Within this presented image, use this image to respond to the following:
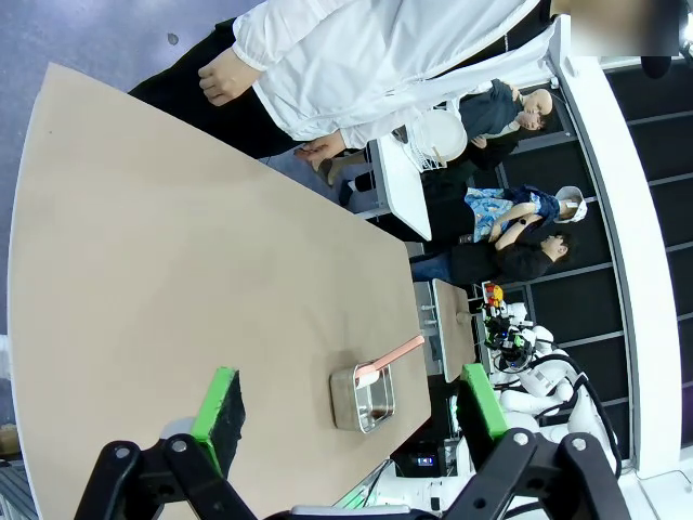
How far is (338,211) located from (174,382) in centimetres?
56.3

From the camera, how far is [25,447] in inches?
8.49

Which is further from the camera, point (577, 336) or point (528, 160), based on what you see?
point (528, 160)

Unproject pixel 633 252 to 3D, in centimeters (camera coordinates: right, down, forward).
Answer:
(318.6, -14.7, 353.3)

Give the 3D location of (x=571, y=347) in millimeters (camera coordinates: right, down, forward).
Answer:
(2589, 927, 3945)

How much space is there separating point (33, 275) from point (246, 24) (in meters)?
0.468

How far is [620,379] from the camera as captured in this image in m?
3.611

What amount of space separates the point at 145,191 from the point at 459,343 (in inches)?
89.92

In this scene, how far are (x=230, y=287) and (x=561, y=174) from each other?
4.750 m

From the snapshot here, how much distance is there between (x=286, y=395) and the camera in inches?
22.05

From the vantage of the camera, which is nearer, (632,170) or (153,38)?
(153,38)

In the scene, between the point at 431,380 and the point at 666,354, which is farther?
the point at 666,354

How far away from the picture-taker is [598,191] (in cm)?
391.2

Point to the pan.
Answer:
(363, 395)

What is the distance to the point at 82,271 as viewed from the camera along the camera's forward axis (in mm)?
311

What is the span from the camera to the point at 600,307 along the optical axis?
12.598 ft

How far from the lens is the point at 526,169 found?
14.415 feet

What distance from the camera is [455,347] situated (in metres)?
2.267
